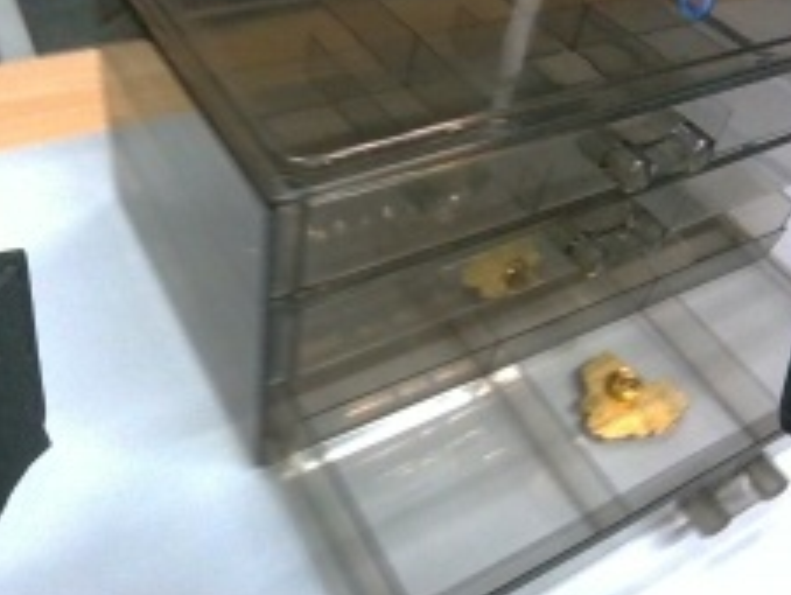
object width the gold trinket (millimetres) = 23
